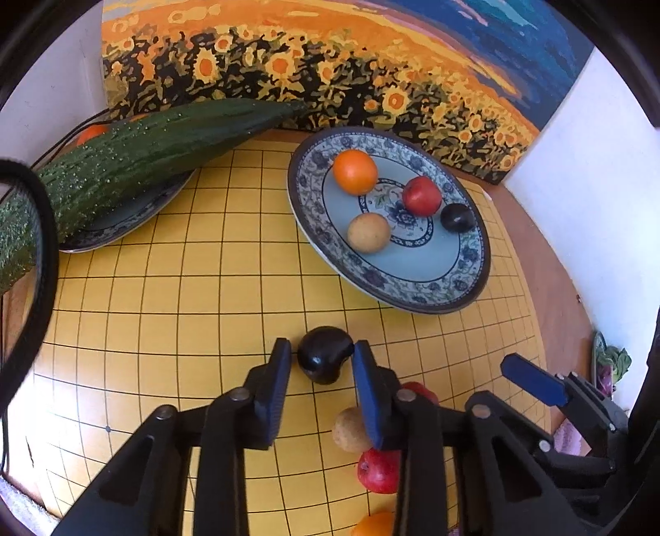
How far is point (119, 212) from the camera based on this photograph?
124 millimetres

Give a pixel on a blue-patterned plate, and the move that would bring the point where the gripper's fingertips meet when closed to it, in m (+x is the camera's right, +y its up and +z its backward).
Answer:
[466, 264], offset (0.119, 0.048, -0.048)

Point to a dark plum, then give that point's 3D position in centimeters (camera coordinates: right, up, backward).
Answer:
(457,217), at (11.1, 5.0, -17.6)

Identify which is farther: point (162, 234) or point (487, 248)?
point (487, 248)

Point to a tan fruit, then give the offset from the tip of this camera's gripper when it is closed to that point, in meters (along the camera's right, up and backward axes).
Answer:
[368, 232], offset (0.029, 0.063, -0.012)

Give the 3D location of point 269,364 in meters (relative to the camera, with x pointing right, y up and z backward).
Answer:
(-0.020, -0.034, -0.097)

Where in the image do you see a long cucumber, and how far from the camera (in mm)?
(136, 153), 97 mm

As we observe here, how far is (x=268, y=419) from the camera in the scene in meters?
0.071

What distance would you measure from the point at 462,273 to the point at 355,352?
117 millimetres

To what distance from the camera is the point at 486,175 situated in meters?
0.274

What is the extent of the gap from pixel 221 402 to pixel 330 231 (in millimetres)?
117

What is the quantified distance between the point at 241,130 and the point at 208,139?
0.92 inches

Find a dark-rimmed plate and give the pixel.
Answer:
(124, 223)

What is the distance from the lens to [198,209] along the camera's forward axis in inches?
5.85

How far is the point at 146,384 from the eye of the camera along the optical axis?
10.1 centimetres

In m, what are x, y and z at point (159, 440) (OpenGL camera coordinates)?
(-0.047, -0.047, -0.052)

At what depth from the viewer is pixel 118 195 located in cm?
10.1

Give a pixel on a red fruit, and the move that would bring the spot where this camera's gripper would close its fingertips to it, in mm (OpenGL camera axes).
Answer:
(422,196), offset (76, 97, -36)

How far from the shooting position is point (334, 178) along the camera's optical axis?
167 millimetres

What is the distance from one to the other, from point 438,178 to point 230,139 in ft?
0.625

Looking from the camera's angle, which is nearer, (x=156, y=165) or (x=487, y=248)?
(x=156, y=165)

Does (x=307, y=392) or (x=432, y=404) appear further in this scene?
(x=307, y=392)

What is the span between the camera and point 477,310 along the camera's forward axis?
6.92 inches
